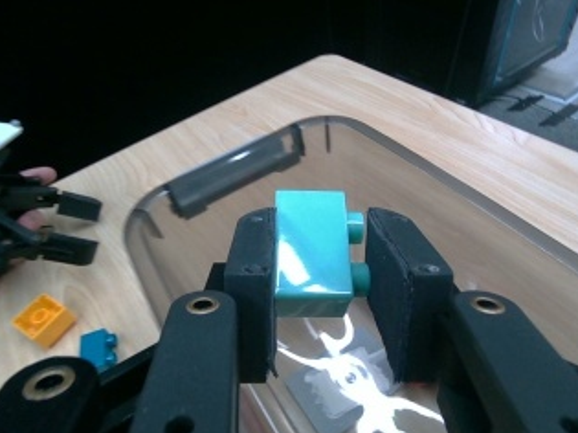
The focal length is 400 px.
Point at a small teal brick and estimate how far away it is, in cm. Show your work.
Location: (96, 342)
Edge pixels: (79, 350), (112, 350)
Apparent size = 112 - 79 = 33 px
True size: about 2.4 cm
Distance from the camera = focal length * true size / apparent size = 400 * 2.4 / 33 = 29.1 cm
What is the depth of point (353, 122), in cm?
26.3
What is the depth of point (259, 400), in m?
0.267
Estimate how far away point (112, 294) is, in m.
0.351
